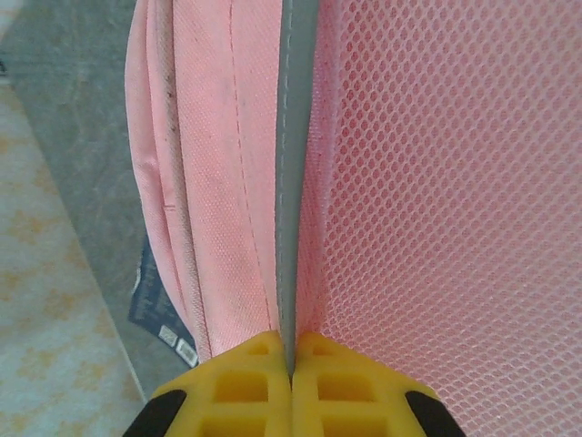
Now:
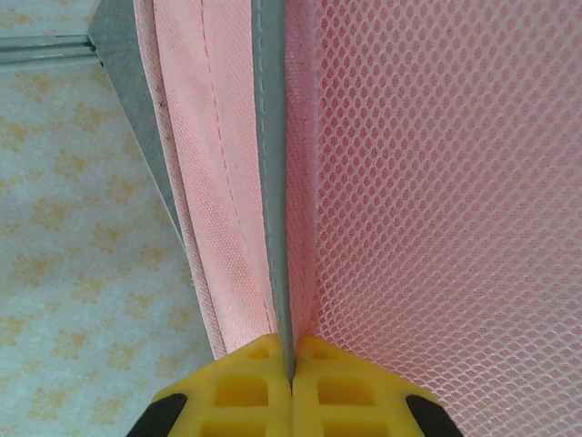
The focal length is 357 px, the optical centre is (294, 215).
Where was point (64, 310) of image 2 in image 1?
out of view
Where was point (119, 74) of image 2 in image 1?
[32, 99]
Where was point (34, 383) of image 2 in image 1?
out of view
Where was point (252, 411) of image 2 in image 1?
on the gripper
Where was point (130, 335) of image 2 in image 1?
[23, 401]
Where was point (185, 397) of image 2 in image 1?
on the gripper
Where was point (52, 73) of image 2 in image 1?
out of view
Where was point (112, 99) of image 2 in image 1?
[24, 125]
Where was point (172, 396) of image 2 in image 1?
on the gripper
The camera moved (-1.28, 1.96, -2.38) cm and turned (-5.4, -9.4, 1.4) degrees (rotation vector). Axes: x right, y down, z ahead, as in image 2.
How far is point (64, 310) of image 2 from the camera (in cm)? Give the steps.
Match in image 1: out of view, so can't triangulate
Depth by eye ≈ 60.0 cm
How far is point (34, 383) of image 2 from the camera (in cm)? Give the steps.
Match in image 1: out of view, so can't triangulate
Depth by eye ≈ 56.6 cm
